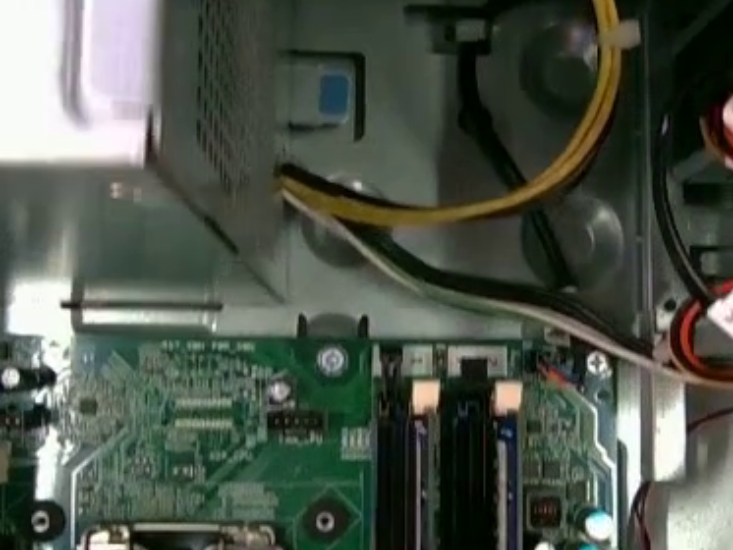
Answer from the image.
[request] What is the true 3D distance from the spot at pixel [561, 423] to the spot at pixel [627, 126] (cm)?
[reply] Roughly 9.1 cm
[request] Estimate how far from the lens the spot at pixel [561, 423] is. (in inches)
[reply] Roughly 8.3 in
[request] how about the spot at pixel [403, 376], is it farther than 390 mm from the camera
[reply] No
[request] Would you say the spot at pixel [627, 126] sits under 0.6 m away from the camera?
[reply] Yes
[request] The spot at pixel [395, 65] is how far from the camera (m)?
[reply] Roughly 0.234 m
